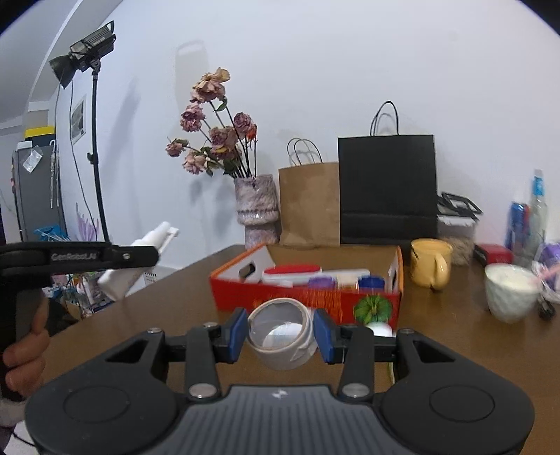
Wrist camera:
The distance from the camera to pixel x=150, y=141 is 42.9 inches.
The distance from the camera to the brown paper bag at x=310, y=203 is 29.3 inches.
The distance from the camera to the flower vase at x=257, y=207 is 30.6 inches.
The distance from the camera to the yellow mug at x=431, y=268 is 18.3 inches.
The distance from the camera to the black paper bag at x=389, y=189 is 23.2 inches.
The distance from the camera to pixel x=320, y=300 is 15.1 inches.
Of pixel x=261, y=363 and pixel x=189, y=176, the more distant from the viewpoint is pixel x=189, y=176.
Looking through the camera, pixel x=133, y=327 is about 17.0 inches away.
